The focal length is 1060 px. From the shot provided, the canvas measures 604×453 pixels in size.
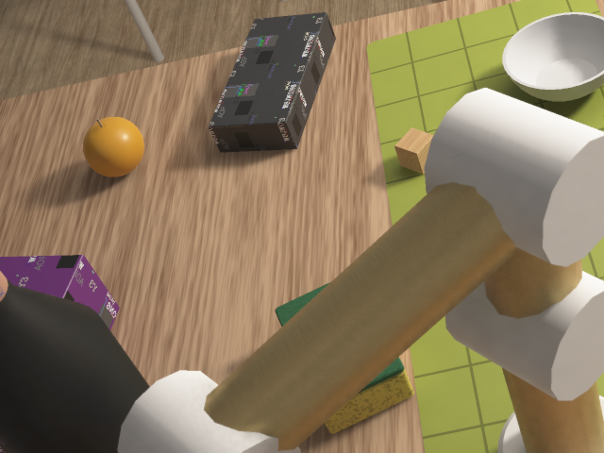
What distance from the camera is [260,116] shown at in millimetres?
1026

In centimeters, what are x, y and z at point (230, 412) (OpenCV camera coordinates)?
(-3.6, 9.5, 54.5)

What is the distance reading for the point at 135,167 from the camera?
1.077 m

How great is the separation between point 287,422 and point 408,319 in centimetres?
8.1

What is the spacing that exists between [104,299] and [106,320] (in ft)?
0.061

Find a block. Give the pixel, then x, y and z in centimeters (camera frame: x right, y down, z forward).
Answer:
[413, 150], at (9.9, -6.7, 94.3)

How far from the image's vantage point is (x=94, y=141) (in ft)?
3.452

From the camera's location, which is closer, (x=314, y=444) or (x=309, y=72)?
(x=314, y=444)

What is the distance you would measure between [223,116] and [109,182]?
141mm

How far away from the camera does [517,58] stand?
0.990m

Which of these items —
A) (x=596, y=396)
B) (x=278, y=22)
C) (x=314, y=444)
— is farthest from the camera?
(x=278, y=22)

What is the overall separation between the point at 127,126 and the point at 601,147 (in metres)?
0.644

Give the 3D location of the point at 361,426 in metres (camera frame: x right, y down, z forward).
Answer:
(0.045, 0.149, 0.798)

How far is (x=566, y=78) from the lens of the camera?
0.979 meters

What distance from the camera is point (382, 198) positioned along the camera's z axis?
953mm

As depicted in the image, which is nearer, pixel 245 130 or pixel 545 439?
pixel 545 439

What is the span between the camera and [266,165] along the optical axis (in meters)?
1.031

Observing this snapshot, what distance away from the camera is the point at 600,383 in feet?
2.493

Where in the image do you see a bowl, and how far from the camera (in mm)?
(558, 57), 999 mm
